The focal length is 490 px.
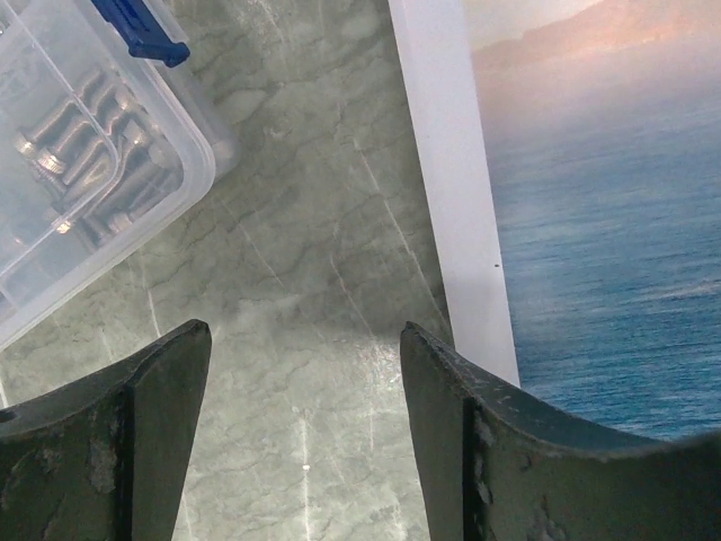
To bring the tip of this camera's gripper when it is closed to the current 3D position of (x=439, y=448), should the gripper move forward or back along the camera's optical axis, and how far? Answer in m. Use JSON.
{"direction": "back", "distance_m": 0.045}

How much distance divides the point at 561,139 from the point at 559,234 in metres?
0.026

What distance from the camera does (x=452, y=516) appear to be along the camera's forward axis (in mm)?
93

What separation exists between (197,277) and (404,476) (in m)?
0.100

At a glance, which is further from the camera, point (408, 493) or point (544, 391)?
point (408, 493)

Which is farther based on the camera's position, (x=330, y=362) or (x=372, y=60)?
(x=330, y=362)

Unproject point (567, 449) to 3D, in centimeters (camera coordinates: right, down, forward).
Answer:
(2.3, 2.0, 5.6)

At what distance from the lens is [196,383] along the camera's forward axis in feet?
0.432

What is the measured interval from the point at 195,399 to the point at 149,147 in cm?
6.9

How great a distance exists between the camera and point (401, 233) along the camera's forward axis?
14.3 centimetres

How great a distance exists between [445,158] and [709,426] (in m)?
0.111

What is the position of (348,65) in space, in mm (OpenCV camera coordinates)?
(-3, -54, 130)

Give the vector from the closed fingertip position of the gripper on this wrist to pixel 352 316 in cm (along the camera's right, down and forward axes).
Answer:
(1.5, -0.4, 0.6)

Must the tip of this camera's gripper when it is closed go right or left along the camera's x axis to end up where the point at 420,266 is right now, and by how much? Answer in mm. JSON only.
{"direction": "right", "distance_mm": 35}

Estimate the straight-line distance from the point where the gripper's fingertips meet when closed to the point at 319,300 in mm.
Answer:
11

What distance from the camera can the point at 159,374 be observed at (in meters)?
0.102

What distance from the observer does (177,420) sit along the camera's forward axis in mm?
114

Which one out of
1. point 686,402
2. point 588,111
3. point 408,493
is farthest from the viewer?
point 408,493

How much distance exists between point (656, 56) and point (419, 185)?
0.207 feet

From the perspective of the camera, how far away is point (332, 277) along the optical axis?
151mm

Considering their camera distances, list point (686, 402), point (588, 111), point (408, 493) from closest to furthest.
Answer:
1. point (588, 111)
2. point (686, 402)
3. point (408, 493)

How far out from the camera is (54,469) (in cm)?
6.1

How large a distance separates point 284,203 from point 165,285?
0.052 meters

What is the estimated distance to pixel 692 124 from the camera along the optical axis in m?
0.125

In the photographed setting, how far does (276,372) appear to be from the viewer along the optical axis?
0.542ft

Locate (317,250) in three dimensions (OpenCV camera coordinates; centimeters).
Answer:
(-1.3, -0.6, 14.8)
